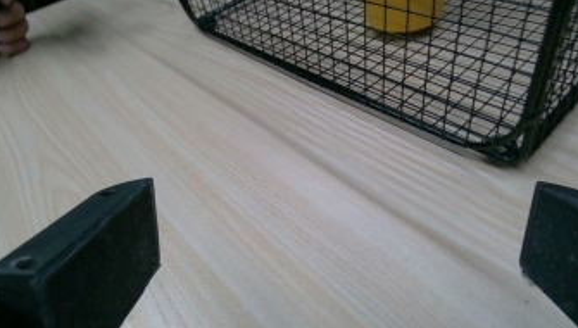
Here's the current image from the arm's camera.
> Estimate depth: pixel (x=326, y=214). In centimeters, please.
approx. 18.5 centimeters
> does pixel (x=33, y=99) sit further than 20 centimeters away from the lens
yes
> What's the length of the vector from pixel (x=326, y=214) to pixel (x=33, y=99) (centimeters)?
approx. 29.5 centimeters
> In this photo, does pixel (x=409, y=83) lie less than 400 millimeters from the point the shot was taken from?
yes
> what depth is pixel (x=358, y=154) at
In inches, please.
approx. 8.3 inches
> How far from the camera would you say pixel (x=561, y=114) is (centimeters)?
approx. 19.5 centimeters
